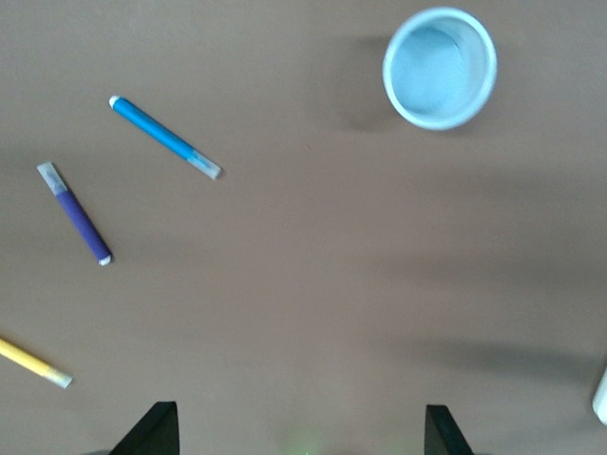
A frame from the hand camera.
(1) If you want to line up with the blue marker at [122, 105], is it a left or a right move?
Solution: Left.
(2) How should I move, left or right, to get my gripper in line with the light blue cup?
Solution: Right.
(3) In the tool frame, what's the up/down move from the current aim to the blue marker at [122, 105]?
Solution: Up: 192mm.
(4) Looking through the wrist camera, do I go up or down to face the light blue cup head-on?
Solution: Up.
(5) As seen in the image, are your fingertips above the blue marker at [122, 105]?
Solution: No.
